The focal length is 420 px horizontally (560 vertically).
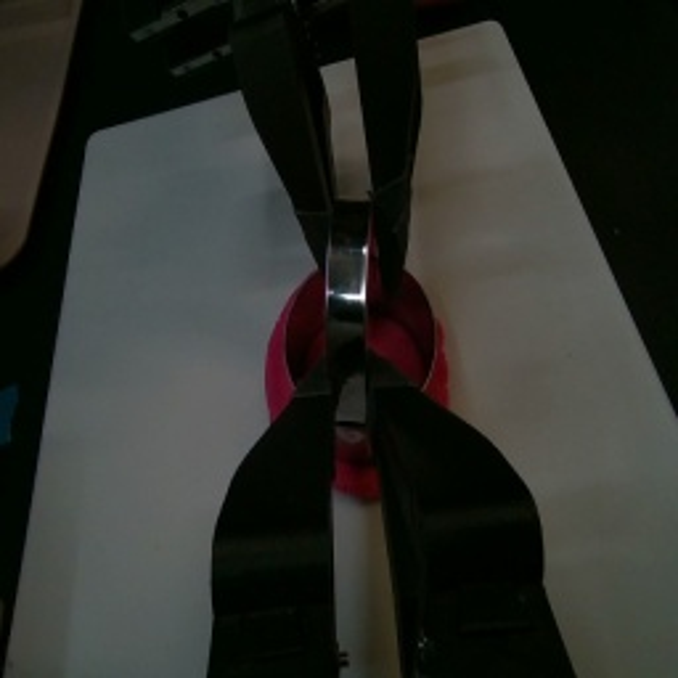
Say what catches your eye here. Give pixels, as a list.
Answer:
- cutter (345, 266)
- dough (300, 372)

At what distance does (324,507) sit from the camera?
0.079 metres

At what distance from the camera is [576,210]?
0.164 meters

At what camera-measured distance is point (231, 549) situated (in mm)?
71

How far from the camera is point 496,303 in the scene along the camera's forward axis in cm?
15.6

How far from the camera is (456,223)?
0.551 ft

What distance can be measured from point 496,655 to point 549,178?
15.1cm

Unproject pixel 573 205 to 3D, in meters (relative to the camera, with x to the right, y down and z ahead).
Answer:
(0.094, -0.041, 0.165)

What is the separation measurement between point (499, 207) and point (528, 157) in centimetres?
2.4

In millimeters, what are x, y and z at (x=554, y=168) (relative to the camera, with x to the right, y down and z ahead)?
(90, -54, 171)

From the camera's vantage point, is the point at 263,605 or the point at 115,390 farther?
the point at 115,390

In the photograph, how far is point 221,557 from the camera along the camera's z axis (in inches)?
2.79

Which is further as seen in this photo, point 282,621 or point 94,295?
point 94,295

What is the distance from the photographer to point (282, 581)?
0.230 ft

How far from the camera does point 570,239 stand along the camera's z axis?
0.161 meters

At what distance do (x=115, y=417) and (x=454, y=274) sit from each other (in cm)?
13.9

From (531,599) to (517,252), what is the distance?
0.377ft
